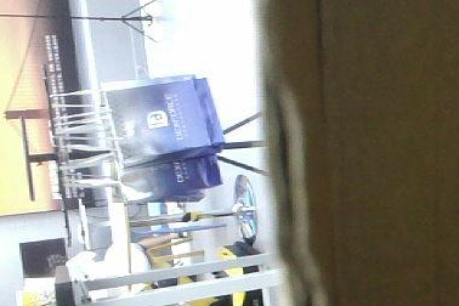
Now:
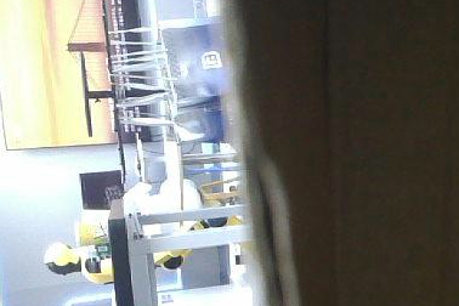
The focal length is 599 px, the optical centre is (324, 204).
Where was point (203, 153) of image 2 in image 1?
[150, 215]
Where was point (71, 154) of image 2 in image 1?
[10, 224]
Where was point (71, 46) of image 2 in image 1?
[8, 114]
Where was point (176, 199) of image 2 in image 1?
[124, 263]
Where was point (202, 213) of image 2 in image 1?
[151, 275]
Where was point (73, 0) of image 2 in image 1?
[10, 68]
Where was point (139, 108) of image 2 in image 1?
[81, 171]
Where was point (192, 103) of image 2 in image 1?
[138, 163]
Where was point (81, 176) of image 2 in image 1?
[22, 246]
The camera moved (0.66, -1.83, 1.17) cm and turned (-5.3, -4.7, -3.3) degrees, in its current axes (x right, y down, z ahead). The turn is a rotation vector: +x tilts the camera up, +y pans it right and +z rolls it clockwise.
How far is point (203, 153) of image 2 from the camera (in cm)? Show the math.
Same point in image 1: (150, 215)
Lens distortion: small
With the camera's turn undone = (150, 215) rotated by (5.3, 4.7, 3.3) degrees = (203, 151)
Parallax in y = 151 - 153 = -2 px, too small to triangulate
Depth by eye ≈ 372.2 cm
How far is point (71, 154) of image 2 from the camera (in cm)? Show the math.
Same point in image 1: (10, 224)
Lens distortion: small
With the camera's turn undone = (10, 224) rotated by (5.3, 4.7, 3.3) degrees = (70, 153)
Parallax in x = 70 - 71 = -1 px, too small to triangulate
Depth by eye ≈ 496.1 cm
